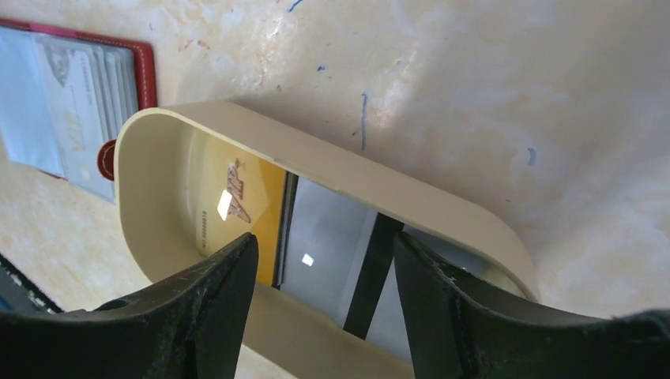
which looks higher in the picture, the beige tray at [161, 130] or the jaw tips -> the beige tray at [161, 130]
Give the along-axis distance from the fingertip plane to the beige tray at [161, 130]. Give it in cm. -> 4.5 cm
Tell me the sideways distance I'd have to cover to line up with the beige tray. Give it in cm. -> left: 7.8 cm
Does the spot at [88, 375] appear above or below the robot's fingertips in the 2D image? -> below
